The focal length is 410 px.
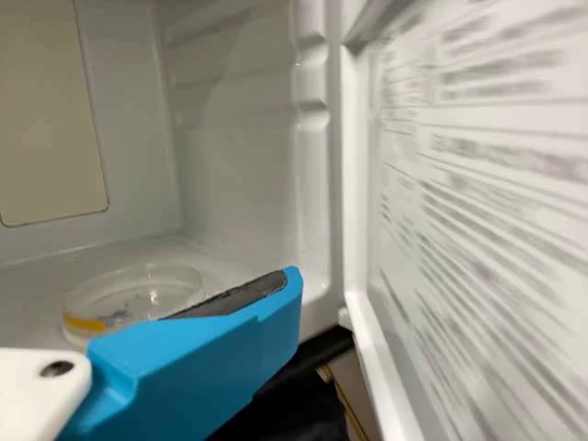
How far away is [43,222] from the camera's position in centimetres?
36.9

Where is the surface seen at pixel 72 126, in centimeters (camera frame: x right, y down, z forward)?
(-19.3, -8.1, 36.3)

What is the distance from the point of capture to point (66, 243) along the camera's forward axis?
1.254 ft

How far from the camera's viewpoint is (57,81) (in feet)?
1.149

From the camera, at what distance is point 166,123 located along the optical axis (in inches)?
15.85

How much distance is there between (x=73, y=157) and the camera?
14.57 inches

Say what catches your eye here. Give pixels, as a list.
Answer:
- printed white door (487, 184)
- white box-shaped chamber (231, 175)

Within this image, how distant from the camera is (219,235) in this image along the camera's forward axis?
14.91 inches

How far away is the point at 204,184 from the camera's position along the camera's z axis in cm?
38.3

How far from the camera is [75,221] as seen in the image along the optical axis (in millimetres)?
383

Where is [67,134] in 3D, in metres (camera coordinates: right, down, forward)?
(-0.197, -0.074, 0.363)
